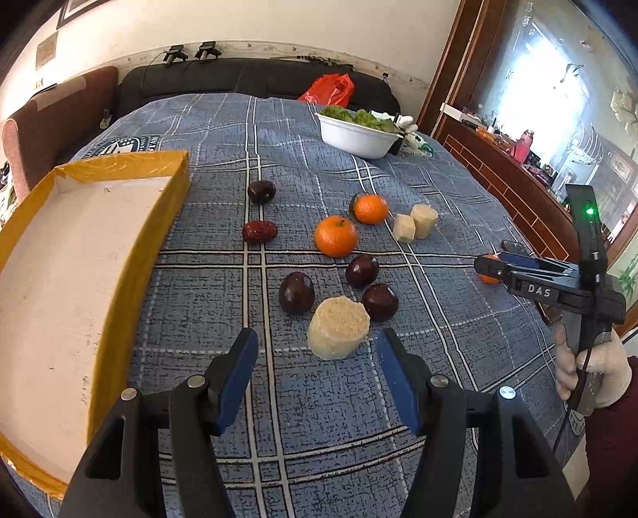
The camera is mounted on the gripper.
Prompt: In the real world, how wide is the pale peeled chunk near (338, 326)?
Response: 0.033 meters

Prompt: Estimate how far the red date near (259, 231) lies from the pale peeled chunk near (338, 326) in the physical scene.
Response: 0.106 meters

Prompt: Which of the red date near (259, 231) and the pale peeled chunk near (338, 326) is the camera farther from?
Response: the red date

